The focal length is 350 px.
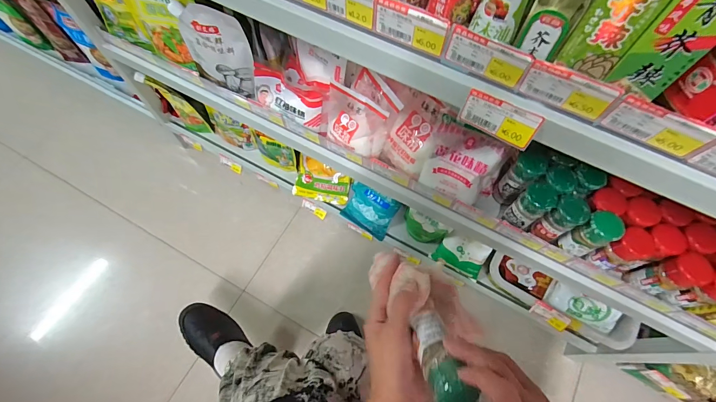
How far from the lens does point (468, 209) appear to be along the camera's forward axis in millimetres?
538

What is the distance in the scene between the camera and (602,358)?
832mm

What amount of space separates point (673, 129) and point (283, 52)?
570 mm

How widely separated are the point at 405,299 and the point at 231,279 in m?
0.739

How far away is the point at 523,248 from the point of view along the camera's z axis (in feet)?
1.811

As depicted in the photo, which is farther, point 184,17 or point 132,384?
point 132,384

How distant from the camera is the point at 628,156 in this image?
11.95 inches

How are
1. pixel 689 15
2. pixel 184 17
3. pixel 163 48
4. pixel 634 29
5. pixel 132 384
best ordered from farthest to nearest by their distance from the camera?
pixel 132 384 → pixel 163 48 → pixel 184 17 → pixel 634 29 → pixel 689 15

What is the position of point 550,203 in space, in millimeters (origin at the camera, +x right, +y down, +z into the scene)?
(250, 3, 453)

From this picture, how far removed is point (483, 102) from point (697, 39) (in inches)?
5.65

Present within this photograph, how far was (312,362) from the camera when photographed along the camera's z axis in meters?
0.413

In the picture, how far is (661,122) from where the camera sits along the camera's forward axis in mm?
271

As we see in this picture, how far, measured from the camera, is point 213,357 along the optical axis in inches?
25.55

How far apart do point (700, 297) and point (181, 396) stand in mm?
1005

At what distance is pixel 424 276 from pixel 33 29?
1344mm

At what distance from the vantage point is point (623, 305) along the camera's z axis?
53.0cm

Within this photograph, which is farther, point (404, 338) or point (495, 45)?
point (404, 338)

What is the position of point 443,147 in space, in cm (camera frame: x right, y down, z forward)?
(12.4, -7.8, 50.9)

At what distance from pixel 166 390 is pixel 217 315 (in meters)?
0.286

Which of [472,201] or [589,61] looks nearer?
[589,61]

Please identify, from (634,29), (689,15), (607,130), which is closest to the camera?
(689,15)

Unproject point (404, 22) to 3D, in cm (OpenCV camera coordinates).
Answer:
(4.1, -16.0, 31.4)

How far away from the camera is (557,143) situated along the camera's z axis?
1.064 ft
